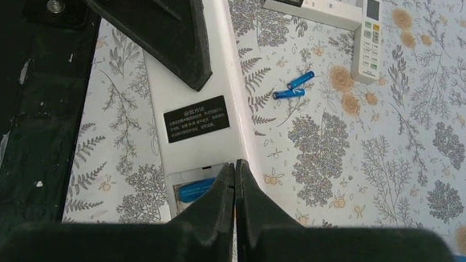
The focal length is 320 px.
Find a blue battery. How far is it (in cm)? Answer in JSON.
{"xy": [192, 191], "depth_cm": 16.0}
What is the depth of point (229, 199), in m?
0.10
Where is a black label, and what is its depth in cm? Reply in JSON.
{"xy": [198, 125], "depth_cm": 16.2}
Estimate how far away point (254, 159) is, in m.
0.15
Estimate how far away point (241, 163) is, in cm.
14.4
